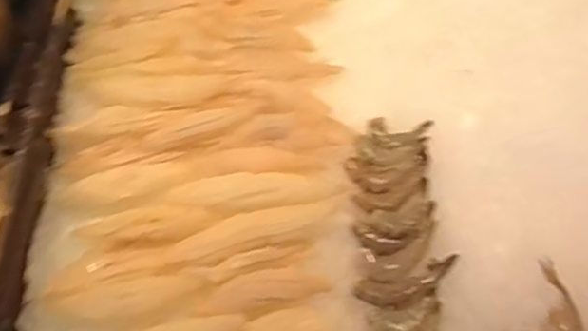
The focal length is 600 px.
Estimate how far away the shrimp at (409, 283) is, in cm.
43.9
